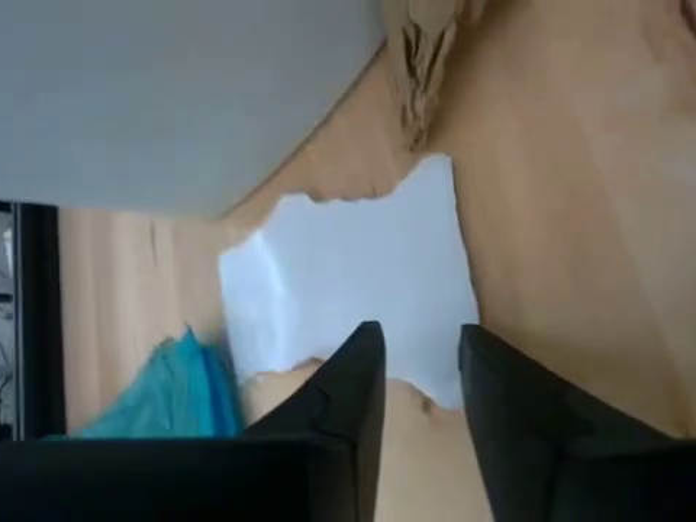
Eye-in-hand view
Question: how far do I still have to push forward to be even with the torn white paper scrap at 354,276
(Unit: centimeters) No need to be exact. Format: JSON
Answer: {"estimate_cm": 3}

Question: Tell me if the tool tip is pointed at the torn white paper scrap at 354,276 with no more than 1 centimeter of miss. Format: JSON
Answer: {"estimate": false}

